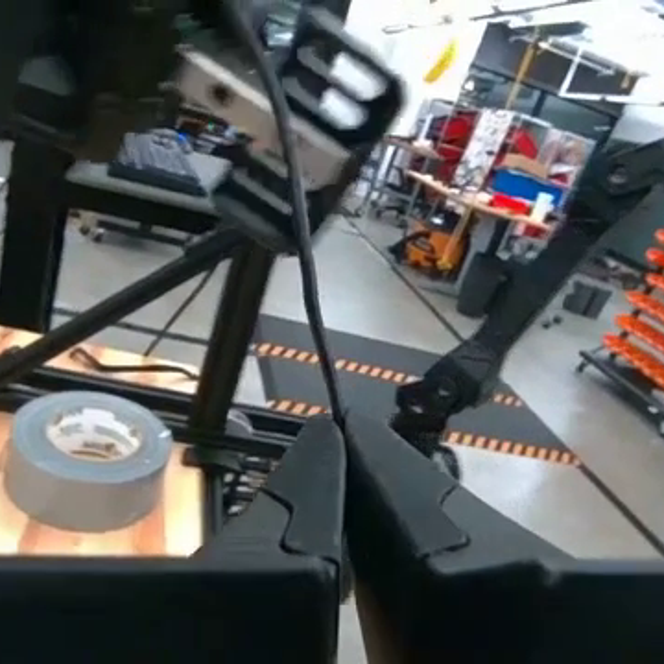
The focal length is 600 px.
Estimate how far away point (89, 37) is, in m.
0.128
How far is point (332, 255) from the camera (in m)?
4.791
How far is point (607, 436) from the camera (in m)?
3.087
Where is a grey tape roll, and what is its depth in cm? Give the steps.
Location: (91, 441)
Edges: (10, 447), (162, 476)
Apparent span = sqrt((162 - 10)^2 + (476 - 447)^2) = 155 px
Real span ≈ 12.6 cm
Depth = focal length * real span / apparent span = 600 * 12.6 / 155 = 48.8 cm
